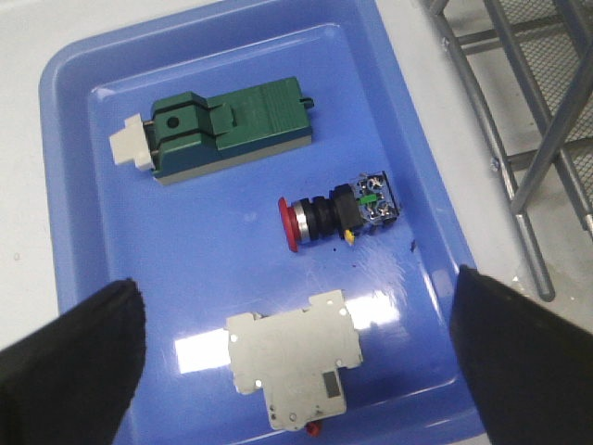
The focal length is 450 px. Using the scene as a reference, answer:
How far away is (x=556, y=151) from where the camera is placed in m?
0.244

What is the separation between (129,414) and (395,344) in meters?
0.179

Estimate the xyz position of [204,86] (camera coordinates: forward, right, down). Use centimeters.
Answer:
(36.9, -7.5, -9.3)

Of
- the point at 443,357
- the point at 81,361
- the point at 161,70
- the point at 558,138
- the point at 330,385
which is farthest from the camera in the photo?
the point at 161,70

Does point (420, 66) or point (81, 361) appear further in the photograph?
point (420, 66)

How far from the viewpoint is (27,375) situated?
0.214 ft

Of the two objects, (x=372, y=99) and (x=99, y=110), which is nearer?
(x=372, y=99)

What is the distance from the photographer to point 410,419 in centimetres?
26.8

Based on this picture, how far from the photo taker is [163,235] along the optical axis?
334 millimetres

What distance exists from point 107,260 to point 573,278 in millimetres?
322

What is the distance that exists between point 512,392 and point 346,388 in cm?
22.2

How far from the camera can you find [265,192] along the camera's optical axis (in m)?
0.336

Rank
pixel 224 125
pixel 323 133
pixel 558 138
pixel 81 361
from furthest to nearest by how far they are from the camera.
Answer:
pixel 323 133 → pixel 224 125 → pixel 558 138 → pixel 81 361

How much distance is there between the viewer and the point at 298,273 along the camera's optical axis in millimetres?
316

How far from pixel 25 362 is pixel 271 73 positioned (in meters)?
0.326

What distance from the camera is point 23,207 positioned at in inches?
14.00

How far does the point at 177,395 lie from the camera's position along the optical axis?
30.1 cm

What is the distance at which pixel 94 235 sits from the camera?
0.331m

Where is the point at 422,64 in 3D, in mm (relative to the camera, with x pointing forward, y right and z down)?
(362, 99, -109)

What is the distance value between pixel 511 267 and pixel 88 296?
0.938ft

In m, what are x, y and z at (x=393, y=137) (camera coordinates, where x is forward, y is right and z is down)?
(0.323, 0.068, -0.046)

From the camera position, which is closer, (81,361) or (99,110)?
(81,361)

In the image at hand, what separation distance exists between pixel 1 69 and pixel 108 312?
399mm
